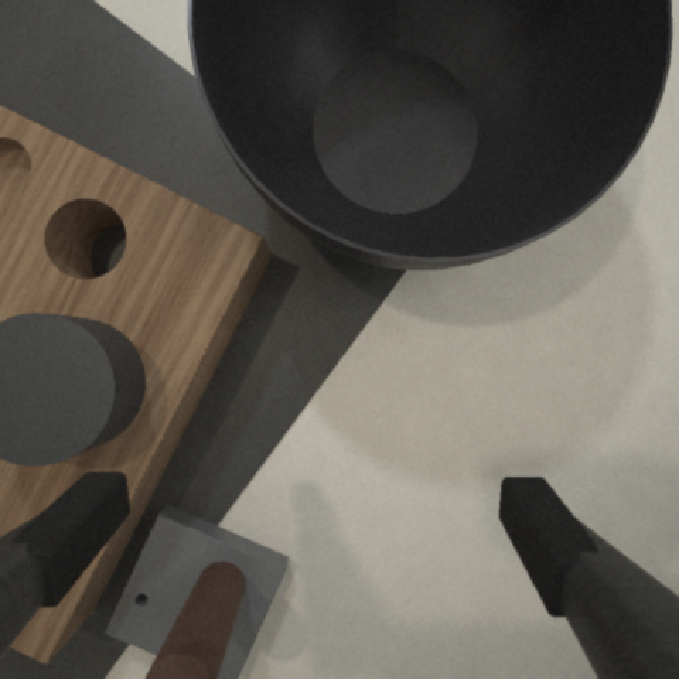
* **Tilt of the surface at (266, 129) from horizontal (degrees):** 52 deg
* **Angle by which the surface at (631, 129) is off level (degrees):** 88 deg
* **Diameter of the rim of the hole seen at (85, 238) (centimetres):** 3 cm
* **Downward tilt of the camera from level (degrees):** 88 deg
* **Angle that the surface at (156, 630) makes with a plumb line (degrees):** 90 deg
